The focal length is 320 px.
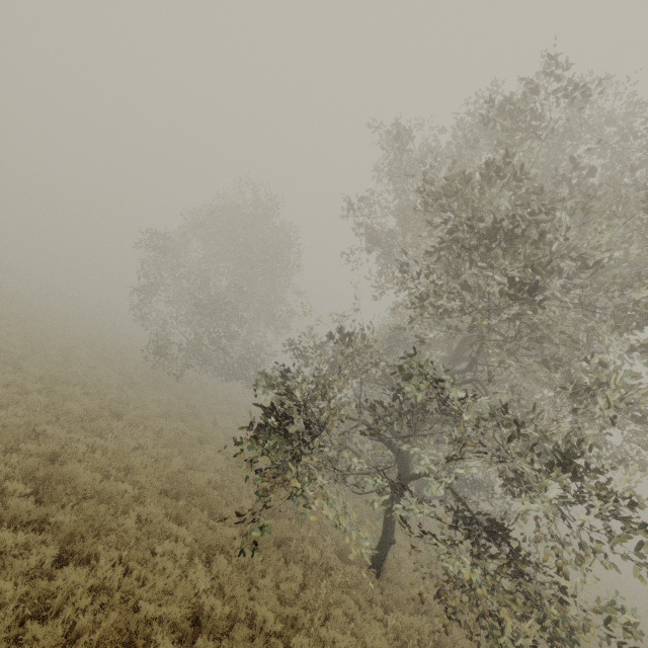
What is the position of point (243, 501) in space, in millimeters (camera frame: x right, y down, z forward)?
(-2589, 5716, 10422)

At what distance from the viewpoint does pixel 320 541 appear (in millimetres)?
10055

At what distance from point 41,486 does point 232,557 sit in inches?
176

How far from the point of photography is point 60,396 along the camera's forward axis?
1174cm

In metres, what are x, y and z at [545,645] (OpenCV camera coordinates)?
(7.18, 10.43, 10.52)

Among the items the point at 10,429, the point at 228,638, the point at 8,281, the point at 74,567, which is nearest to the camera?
the point at 74,567

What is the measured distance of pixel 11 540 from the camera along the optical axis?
17.1 ft

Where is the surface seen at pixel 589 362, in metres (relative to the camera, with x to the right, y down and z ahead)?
(4.58, 0.67, 5.59)

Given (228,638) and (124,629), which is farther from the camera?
(228,638)

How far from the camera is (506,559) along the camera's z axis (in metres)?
6.28

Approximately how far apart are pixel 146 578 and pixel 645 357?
10.5m

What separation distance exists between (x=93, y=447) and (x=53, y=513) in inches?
158

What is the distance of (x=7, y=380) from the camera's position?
1163 centimetres

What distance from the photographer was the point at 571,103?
6.02 meters

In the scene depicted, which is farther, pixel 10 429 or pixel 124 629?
pixel 10 429

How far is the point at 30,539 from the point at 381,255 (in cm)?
1227

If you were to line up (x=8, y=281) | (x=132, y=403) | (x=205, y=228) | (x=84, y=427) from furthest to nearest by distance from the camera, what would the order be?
(x=8, y=281) → (x=205, y=228) → (x=132, y=403) → (x=84, y=427)

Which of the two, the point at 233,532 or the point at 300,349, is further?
the point at 300,349

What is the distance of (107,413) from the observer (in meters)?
12.8

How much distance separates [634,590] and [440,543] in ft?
110

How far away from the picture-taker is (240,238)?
74.1 ft

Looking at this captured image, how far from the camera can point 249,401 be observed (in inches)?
1198
